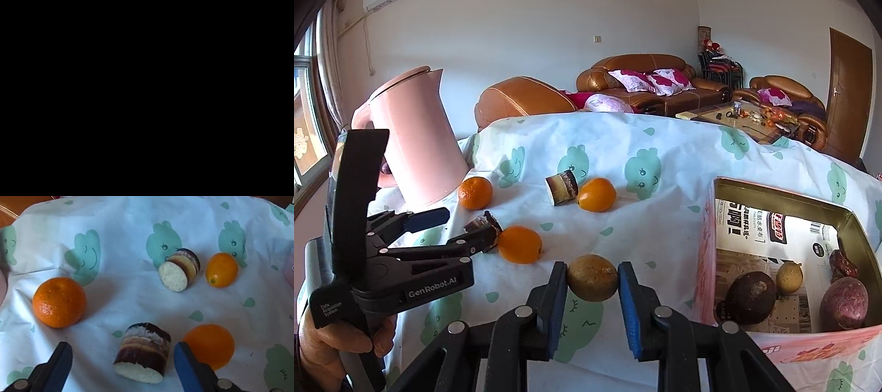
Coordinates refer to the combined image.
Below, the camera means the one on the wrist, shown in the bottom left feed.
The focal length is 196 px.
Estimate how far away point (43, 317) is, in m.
0.15
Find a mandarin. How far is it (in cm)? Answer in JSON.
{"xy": [59, 303], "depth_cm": 15.0}
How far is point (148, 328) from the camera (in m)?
0.12
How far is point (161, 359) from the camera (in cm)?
11.3
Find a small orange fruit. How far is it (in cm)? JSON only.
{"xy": [221, 270], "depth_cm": 17.2}
